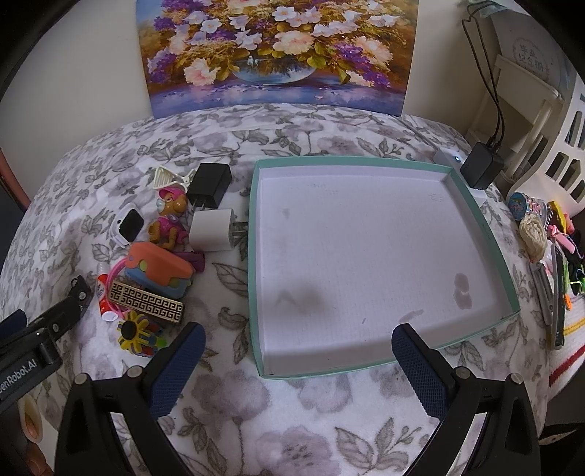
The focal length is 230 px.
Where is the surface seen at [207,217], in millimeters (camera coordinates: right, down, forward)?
(-89, -41, 212)

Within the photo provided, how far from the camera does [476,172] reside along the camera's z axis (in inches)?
8.95

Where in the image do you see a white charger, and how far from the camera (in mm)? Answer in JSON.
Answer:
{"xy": [213, 234], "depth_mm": 204}

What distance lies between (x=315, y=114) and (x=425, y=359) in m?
0.429

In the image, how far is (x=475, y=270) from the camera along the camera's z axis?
0.213m

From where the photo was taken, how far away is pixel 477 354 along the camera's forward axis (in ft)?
0.552

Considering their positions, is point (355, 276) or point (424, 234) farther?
point (424, 234)

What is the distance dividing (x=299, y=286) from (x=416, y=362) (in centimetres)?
13.6

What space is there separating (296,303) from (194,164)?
0.247 meters

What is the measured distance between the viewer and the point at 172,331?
18.1 cm

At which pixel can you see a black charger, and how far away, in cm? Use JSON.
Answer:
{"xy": [212, 183], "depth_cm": 23.7}

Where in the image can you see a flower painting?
(278,55)

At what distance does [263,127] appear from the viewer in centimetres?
34.0

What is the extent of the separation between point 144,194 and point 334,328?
312mm

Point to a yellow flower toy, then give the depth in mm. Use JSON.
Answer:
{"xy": [135, 334], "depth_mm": 141}

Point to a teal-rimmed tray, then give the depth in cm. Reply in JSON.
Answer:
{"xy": [252, 256], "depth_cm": 19.3}

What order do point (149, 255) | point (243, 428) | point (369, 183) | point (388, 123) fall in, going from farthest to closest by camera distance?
point (388, 123)
point (369, 183)
point (149, 255)
point (243, 428)

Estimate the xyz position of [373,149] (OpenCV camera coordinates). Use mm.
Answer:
(121, -172, 314)

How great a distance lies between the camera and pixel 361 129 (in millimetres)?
327

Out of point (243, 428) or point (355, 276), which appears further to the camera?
point (355, 276)

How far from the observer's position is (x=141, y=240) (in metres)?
0.230

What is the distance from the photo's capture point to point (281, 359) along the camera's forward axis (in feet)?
0.569
